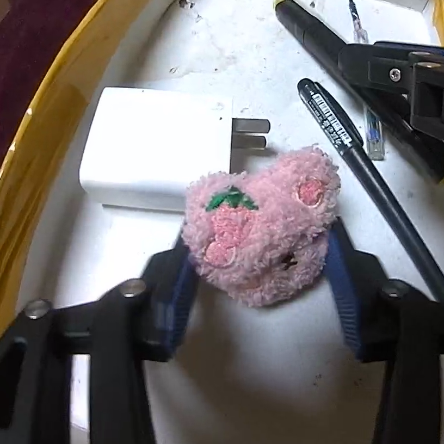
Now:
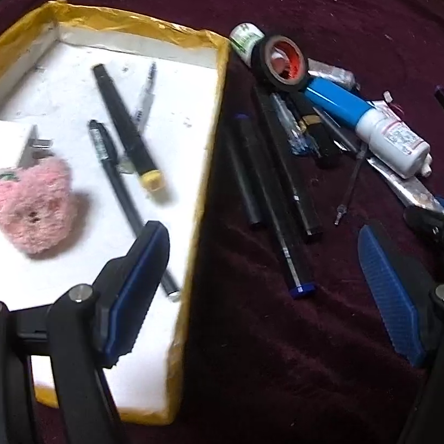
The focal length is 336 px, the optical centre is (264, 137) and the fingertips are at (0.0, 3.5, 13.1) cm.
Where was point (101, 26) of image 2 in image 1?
out of view
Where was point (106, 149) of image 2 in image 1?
[343, 126]
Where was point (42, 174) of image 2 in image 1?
[297, 188]
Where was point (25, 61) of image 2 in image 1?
out of view
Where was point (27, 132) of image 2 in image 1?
[228, 110]
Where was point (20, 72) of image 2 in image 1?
[160, 8]
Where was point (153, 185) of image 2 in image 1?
out of view
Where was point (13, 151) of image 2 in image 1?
[216, 148]
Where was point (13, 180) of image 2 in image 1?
[247, 207]
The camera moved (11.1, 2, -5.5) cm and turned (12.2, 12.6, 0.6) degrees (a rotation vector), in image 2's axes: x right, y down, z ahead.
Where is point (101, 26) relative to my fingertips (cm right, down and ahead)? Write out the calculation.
In image 1: out of view, so can't triangulate
Depth ≈ 28.1 cm
Right of the camera ≈ -15.5 cm
Down from the camera ≈ -10.6 cm
Offset = (right, down, depth) − fingertips = (-15.5, -10.6, 28.1) − (0.0, 3.5, 13.1) = (-15.5, -14.1, 15.0) cm
If I closed now, would that point be between the fingertips? no
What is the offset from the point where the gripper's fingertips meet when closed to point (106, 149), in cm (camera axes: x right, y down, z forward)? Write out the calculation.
In image 1: (343, 126)
Lens distortion: too large to triangulate
Depth ≈ 21.3 cm
Right of the camera ≈ -10.8 cm
Down from the camera ≈ 0.9 cm
Offset = (right, down, depth) − fingertips = (-10.8, 0.9, 21.3) − (0.0, 3.5, 13.1) = (-10.8, -2.6, 8.2) cm
If I closed now, would that point be between the fingertips? no
